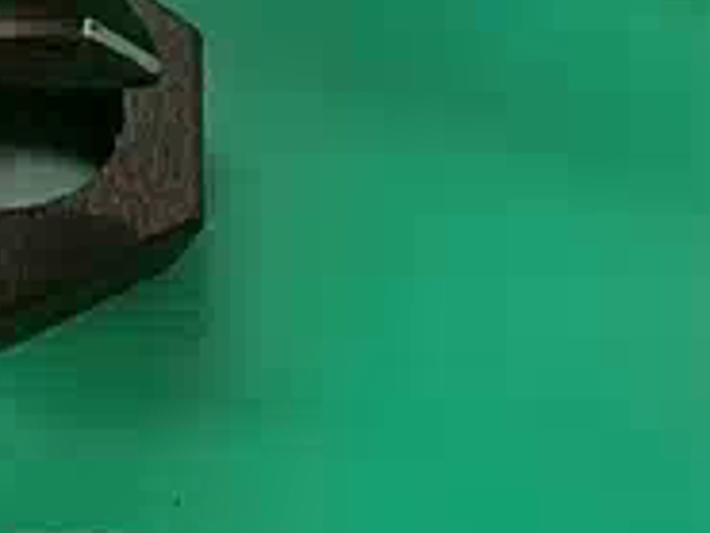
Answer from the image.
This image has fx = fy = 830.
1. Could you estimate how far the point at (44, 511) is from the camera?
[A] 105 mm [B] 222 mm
[B]
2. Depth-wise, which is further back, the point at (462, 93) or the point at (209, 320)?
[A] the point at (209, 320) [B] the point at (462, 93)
[B]
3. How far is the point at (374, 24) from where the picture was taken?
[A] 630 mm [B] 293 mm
[B]
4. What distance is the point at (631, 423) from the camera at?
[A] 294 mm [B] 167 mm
[A]
